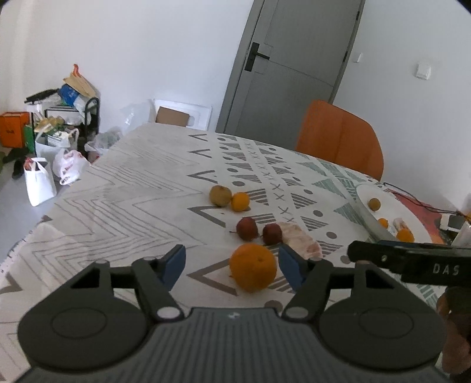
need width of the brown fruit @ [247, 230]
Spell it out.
Two centimetres
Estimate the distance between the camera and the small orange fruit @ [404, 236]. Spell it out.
Thirty centimetres
